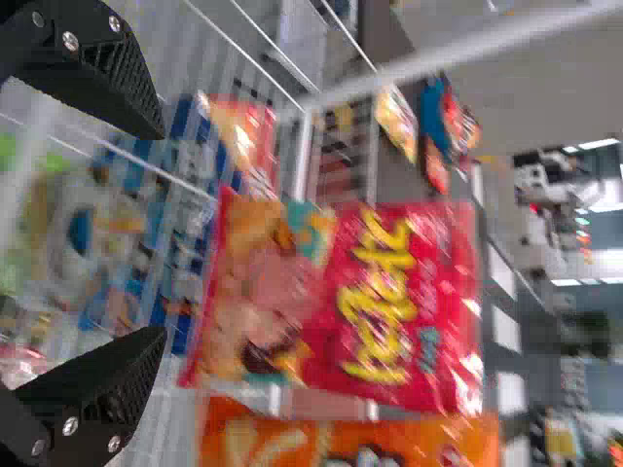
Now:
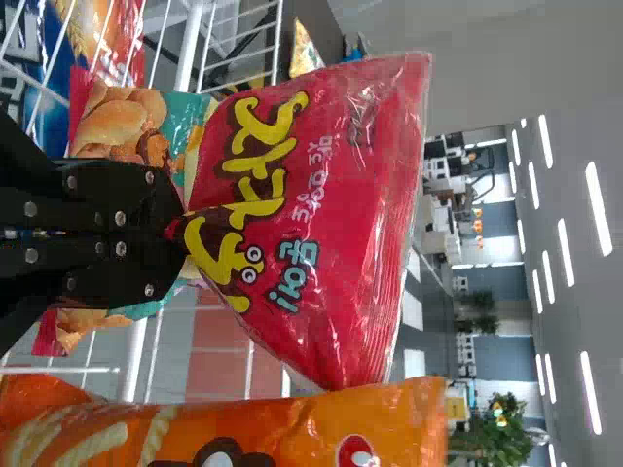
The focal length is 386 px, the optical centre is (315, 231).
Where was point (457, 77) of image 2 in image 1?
[547, 92]
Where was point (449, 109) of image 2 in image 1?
[540, 124]
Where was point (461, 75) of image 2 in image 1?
[553, 89]
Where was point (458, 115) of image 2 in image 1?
[550, 129]
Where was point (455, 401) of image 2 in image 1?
[559, 433]
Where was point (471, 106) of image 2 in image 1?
[566, 119]
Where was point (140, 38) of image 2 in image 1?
[274, 147]
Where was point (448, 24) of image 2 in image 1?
[535, 41]
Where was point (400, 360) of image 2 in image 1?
[495, 383]
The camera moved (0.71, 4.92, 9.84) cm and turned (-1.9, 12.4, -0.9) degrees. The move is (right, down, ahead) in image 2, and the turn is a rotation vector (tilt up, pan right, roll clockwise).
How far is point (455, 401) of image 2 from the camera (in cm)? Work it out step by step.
In image 1: (559, 433)
Lens distortion: small
With the camera's turn undone = (559, 433) rotated by (1.9, -12.4, 0.9) degrees = (449, 401)
Shift in x = 449 - 455 = -6 px, too small to triangulate
Depth ≈ 585.7 cm
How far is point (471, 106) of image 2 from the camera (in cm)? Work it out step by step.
In image 1: (566, 119)
Lens distortion: small
With the camera's turn undone = (566, 119) rotated by (1.9, -12.4, 0.9) degrees = (464, 121)
Shift in y = 121 - 106 = 15 px
Pixels from centre = 121 - 231 = -110 px
Depth = (focal length · move down - pixels from centre · move ahead) / shift = (386 · 4.92 - (-110) · 9.84) / 15 = (1899.12 - (-1082.4)) / 15 = 2981.52 / 15 = 198.8 cm
